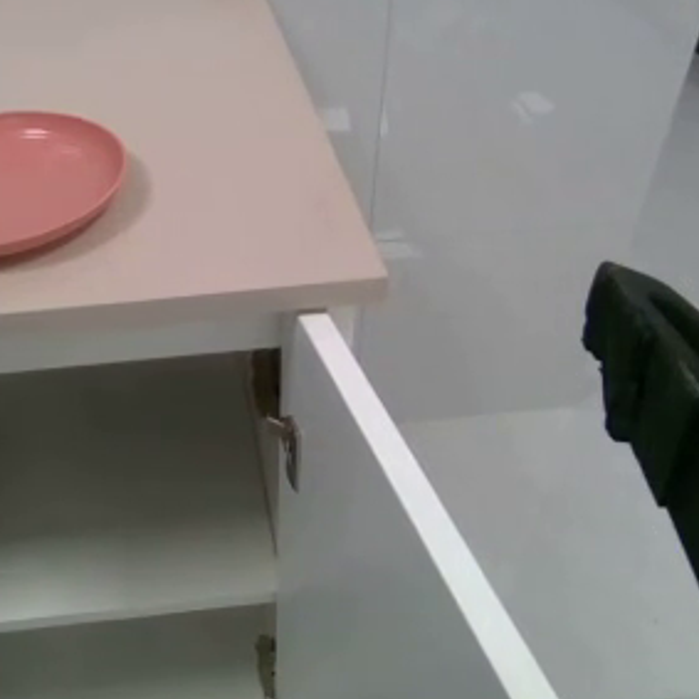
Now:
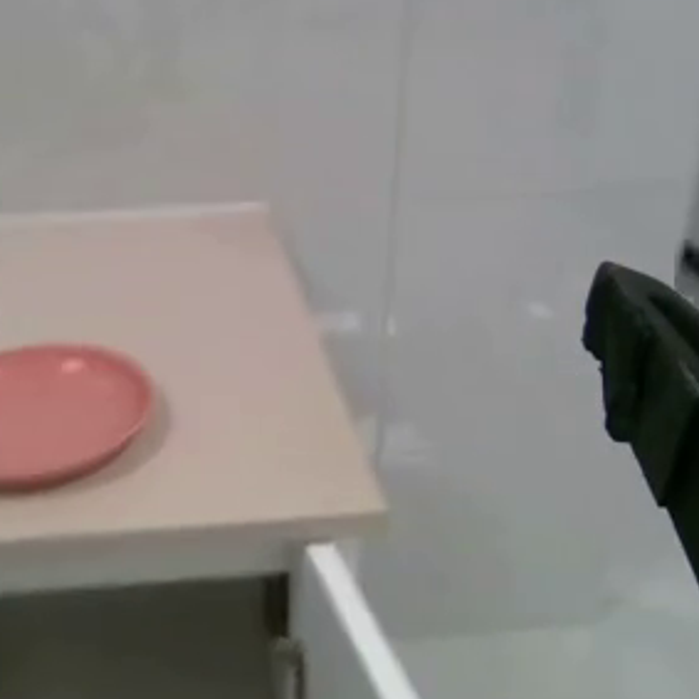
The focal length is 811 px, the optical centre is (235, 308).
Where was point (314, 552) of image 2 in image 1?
[308, 322]
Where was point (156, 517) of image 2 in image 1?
[134, 288]
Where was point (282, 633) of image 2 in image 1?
[273, 411]
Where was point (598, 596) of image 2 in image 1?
[582, 385]
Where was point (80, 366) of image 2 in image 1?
[43, 134]
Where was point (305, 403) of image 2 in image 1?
[296, 170]
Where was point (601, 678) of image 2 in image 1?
[580, 459]
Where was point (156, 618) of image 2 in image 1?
[144, 408]
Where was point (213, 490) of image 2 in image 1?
[196, 260]
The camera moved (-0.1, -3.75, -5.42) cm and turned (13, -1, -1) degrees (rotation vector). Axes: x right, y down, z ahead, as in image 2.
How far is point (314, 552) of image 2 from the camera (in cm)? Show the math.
Same point in image 1: (308, 322)
Lens distortion: small
Without the rotation = (308, 322) rotated by (-13, 1, 1) degrees = (323, 512)
Parallax in y = 512 - 552 = -40 px
Pixels from centre = 512 - 308 = 204 px
Depth = (focal length * move down - pixels from centre * move ahead) / parallax = (811 * (-3.75) - 204 * (-5.42)) / (-40) = (-3041.25 - (-1105.68)) / (-40) = -1935.57 / (-40) = 48.4 cm
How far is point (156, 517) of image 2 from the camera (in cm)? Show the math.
Same point in image 1: (134, 288)
Lens distortion: small
Without the rotation = (134, 288) rotated by (-13, 1, 1) degrees = (145, 472)
Parallax in y = 472 - 517 = -45 px
Pixels from centre = 472 - 308 = 164 px
Depth = (focal length * move down - pixels from centre * move ahead) / parallax = (811 * (-3.75) - 164 * (-5.42)) / (-45) = (-3041.25 - (-888.88)) / (-45) = -2152.37 / (-45) = 47.8 cm
